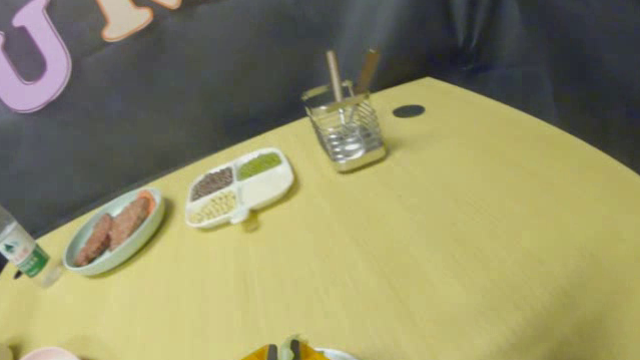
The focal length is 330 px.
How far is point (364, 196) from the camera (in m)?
0.367
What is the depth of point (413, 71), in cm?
63.9
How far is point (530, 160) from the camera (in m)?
0.298
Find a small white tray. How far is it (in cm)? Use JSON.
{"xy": [256, 190], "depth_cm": 44.0}
